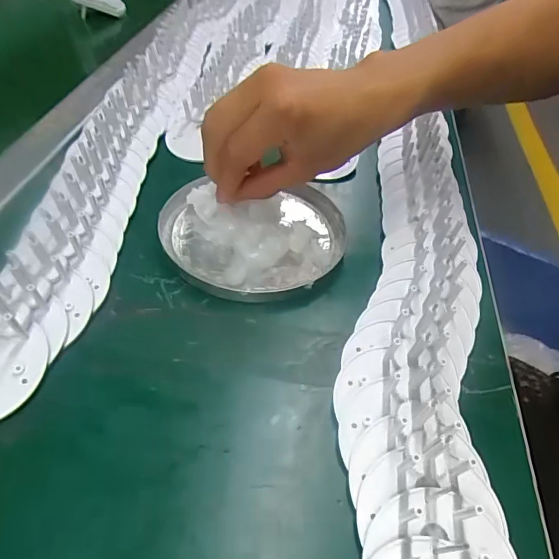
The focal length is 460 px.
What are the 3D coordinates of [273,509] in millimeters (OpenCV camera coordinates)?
(-3, 103, 205)

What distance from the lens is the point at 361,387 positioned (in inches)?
9.27

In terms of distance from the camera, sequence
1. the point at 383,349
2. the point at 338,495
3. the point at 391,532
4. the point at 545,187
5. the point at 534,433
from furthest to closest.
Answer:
the point at 545,187 → the point at 534,433 → the point at 383,349 → the point at 338,495 → the point at 391,532

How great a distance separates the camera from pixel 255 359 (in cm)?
25.4

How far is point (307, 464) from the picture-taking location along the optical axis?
8.57 inches

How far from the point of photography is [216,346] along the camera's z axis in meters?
0.258

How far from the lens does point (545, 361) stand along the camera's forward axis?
106.0 cm

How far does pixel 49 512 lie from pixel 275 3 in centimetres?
67.9

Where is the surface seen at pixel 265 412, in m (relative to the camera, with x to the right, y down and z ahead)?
(-0.007, 0.068, 0.233)

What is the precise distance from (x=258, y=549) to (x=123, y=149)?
0.987 ft

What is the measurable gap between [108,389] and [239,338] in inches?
2.93

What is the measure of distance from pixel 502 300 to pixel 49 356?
1017mm

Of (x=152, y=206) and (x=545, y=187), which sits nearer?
(x=152, y=206)

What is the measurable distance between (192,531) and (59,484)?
0.064 meters

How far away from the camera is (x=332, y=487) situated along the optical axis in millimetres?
211

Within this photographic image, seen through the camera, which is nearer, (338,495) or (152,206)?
(338,495)

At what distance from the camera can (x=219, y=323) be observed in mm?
270

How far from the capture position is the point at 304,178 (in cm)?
28.7

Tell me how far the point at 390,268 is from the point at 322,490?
0.147 m

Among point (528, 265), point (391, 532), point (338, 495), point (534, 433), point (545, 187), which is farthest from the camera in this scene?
point (528, 265)

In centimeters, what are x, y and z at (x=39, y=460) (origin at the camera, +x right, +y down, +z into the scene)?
(-10.9, 8.2, 20.7)

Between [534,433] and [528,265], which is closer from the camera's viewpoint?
[534,433]

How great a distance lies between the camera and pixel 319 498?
208 mm
